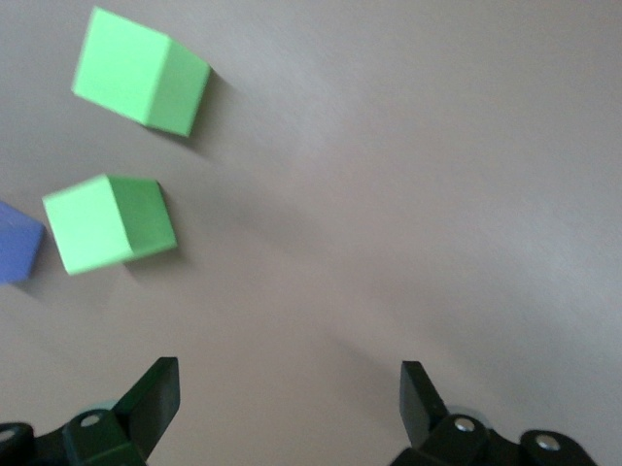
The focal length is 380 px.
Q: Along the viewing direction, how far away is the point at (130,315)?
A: around 350 mm
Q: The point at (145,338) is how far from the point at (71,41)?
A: around 271 mm
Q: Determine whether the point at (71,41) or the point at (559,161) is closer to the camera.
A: the point at (559,161)
